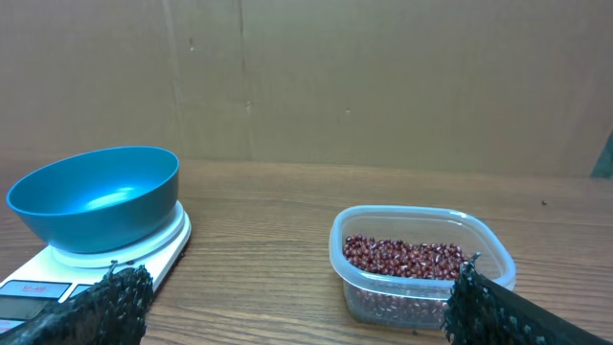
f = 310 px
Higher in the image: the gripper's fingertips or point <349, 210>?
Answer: Point <349, 210>.
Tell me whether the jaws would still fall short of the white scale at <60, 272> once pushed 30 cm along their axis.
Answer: No.
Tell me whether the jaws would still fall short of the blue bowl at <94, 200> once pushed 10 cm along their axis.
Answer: Yes.
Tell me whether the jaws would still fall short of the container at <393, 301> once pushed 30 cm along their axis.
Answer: No.
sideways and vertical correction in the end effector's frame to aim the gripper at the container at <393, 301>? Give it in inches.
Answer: 2.9 right, then 5.4 down
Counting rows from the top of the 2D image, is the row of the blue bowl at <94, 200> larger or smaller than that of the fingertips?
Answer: Smaller.
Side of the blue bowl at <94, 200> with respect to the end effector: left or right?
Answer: left
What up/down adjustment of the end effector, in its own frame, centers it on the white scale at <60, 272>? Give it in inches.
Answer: 6.2 down
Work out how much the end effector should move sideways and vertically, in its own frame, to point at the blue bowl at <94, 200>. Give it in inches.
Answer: 10.9 left, then 5.2 down
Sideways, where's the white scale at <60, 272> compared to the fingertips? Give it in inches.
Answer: 10.0 left
